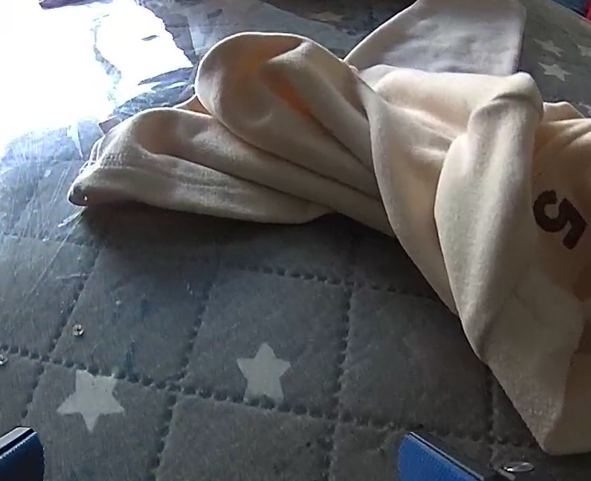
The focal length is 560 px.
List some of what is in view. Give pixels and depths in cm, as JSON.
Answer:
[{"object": "quilted star-patterned table cover", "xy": [189, 343], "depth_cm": 18.8}, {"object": "cream garment", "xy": [480, 193], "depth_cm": 16.5}]

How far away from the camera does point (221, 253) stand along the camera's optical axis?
21.7 cm

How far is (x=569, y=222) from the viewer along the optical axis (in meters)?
0.182

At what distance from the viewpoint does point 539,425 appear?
14.7 centimetres

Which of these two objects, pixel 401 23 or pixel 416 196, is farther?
pixel 401 23

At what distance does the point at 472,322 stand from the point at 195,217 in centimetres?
12.4

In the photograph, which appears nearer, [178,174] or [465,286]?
[465,286]

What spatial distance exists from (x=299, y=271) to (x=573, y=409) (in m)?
0.111

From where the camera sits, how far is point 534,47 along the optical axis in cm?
34.7

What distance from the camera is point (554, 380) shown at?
150 mm

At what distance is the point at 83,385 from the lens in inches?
6.93

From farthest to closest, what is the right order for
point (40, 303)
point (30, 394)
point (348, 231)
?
point (348, 231) > point (40, 303) > point (30, 394)

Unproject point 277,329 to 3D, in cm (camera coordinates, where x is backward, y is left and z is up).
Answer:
(-19.2, 0.6, -3.1)

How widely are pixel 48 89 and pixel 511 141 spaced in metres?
0.279

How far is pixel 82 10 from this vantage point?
41.1cm

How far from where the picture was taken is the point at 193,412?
0.556ft

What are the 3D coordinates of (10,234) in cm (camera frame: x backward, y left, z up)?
(-22.9, 12.9, 0.5)

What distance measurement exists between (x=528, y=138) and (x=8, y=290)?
203 mm
